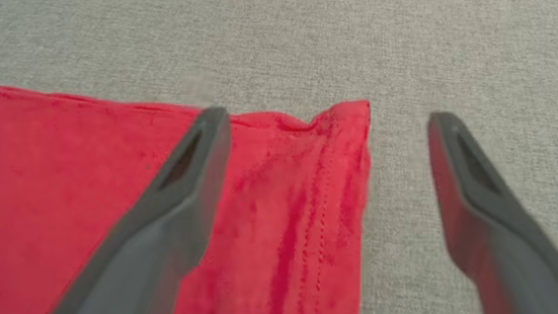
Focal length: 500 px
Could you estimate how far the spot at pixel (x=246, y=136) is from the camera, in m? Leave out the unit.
0.210
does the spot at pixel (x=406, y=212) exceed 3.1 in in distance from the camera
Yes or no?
Yes
